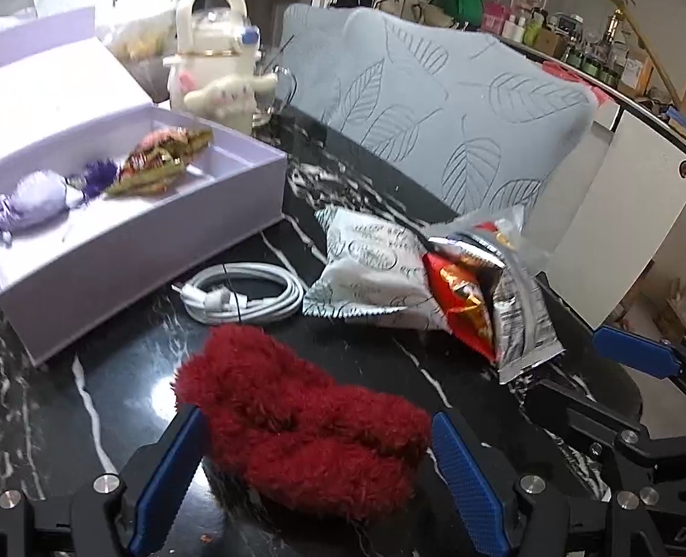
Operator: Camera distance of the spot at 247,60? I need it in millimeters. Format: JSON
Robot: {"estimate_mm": 319}
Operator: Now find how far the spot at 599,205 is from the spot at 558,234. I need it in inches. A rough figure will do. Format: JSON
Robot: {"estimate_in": 10}
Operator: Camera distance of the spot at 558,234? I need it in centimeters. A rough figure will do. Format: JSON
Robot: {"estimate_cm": 141}
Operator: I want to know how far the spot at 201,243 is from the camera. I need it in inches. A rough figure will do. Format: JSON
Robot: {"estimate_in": 9}
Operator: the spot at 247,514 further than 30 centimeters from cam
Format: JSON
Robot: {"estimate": false}
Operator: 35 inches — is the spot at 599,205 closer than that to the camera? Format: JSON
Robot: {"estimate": false}
